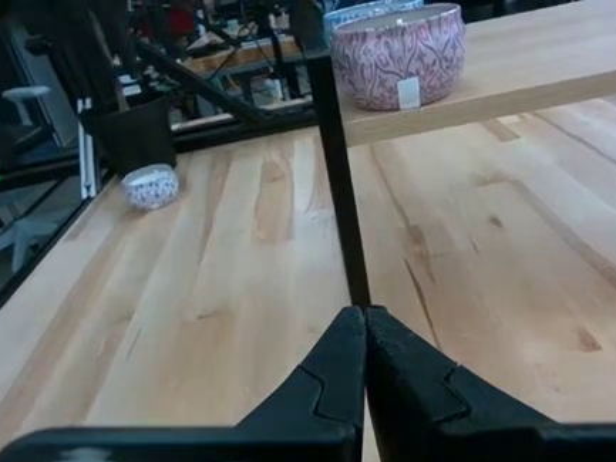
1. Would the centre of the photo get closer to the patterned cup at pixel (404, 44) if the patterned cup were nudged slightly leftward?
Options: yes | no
yes
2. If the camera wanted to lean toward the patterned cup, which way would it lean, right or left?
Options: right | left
right
